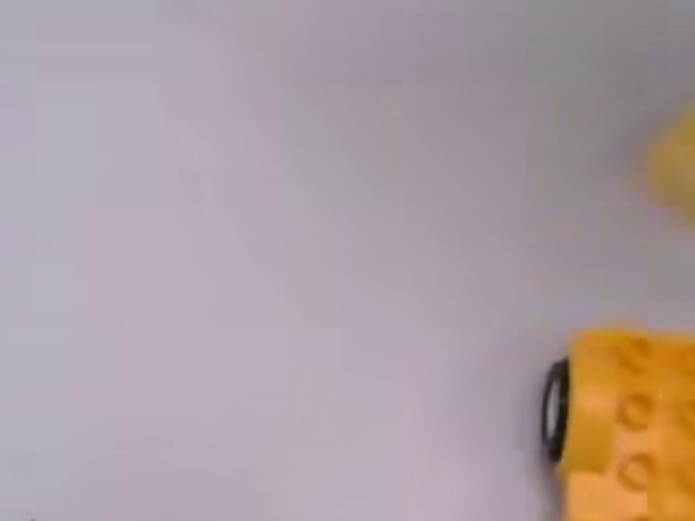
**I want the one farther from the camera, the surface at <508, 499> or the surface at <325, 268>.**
That would be the surface at <325, 268>.

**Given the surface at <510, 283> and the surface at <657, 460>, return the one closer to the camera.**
The surface at <657, 460> sits closer.

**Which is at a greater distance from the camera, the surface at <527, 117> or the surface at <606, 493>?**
The surface at <527, 117> is farther.

